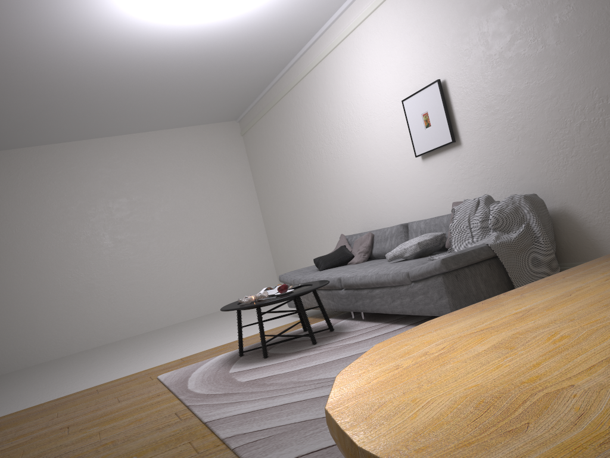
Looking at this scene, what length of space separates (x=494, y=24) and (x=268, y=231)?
6016 millimetres

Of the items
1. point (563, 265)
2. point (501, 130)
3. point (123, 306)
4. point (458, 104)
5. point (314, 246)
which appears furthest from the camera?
point (123, 306)

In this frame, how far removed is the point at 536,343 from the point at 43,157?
9.07 metres

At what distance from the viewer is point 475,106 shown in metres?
4.43

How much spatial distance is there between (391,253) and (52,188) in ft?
19.9

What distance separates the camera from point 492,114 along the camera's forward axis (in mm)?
4291

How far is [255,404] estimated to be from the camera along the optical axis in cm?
292

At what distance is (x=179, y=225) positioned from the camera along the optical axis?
889 cm

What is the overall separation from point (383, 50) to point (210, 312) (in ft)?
17.9

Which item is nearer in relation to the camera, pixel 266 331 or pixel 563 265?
pixel 563 265

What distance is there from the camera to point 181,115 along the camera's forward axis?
8.41 meters

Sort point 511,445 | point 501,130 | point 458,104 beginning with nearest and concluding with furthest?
point 511,445, point 501,130, point 458,104

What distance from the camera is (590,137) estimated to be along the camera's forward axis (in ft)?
11.7

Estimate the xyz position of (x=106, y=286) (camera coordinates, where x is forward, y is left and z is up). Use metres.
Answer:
(8.30, 3.45, -0.89)

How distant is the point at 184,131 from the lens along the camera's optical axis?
9107 mm

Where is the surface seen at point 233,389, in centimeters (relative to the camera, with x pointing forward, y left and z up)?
(339, 60, -102)

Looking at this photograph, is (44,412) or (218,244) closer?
(44,412)

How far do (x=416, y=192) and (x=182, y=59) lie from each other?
124 inches

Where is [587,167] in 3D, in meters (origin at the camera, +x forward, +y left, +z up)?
(3.65, -1.80, 0.43)

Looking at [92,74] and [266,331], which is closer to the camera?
[266,331]

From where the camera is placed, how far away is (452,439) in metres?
0.22

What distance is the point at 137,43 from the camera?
543 cm

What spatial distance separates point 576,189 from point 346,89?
10.3 feet
